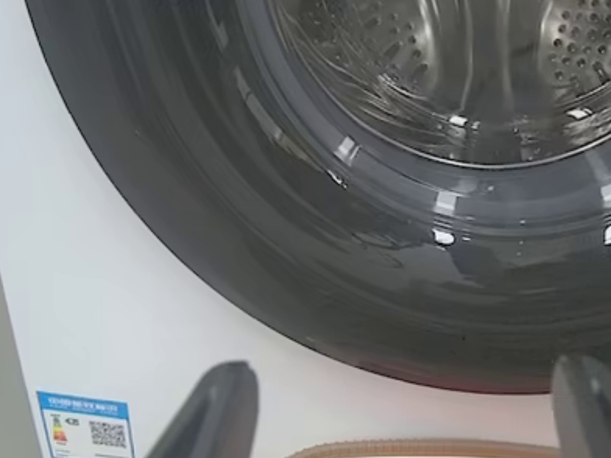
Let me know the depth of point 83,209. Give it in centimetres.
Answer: around 47.3 centimetres
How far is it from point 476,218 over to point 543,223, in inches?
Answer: around 1.7 inches
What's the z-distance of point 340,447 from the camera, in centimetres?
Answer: around 52.7 centimetres
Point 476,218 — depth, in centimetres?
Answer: around 47.2 centimetres
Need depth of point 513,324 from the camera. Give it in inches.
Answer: around 18.1 inches
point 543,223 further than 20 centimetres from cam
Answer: yep
